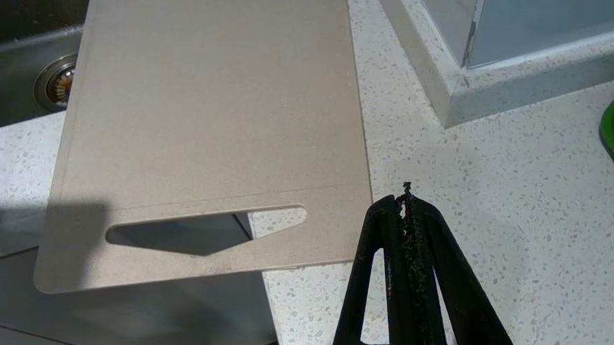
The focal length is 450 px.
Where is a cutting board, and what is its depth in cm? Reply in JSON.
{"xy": [213, 115], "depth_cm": 38.4}
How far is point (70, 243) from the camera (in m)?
0.34
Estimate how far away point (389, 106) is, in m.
0.39
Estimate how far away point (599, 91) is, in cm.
39.1
